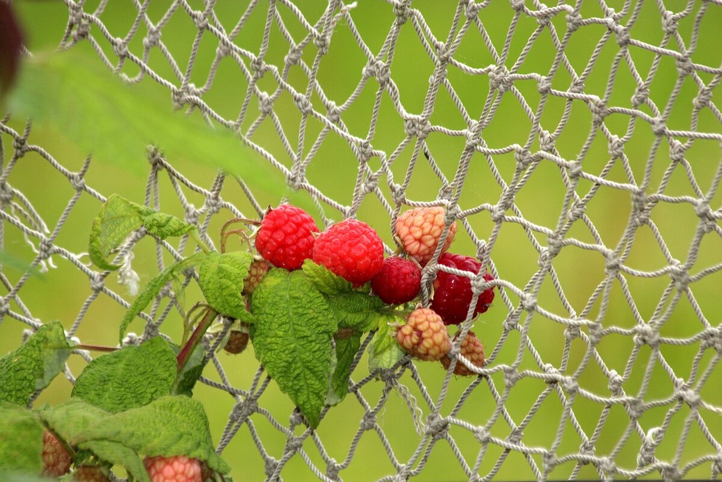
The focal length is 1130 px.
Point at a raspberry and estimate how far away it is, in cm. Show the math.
Position in the image: (350, 250)
Edges: (316, 239), (382, 262)
Size in the image = √((382 - 316)² + (262 - 239)²) = 70 px
Real size ≈ 1.9 cm
Distance from the camera = focal length × real size / size in the image = 1130 × 1.9 / 70 = 30.7 cm
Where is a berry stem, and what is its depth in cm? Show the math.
Position in the image: (195, 337)
Edges: (177, 369), (213, 309)
Size in the image = √((213 - 177)² + (369 - 309)²) = 70 px
Real size ≈ 2.0 cm
Distance from the camera = focal length × real size / size in the image = 1130 × 2.0 / 70 = 32.3 cm
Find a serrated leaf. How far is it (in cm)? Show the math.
Position in the image: (141, 428)
Edges: (41, 415), (210, 437)
Size in the image = √((210 - 41)² + (437 - 415)²) = 170 px
Real size ≈ 4.4 cm
Distance from the camera = focal length × real size / size in the image = 1130 × 4.4 / 170 = 29.2 cm
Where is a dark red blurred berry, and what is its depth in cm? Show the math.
Position in the image: (458, 290)
Edges: (455, 323), (461, 254)
Size in the image = √((461 - 455)² + (323 - 254)²) = 69 px
Real size ≈ 2.0 cm
Distance from the camera = focal length × real size / size in the image = 1130 × 2.0 / 69 = 32.8 cm
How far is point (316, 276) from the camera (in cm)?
30.7
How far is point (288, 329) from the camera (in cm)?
30.3
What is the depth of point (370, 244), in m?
0.31
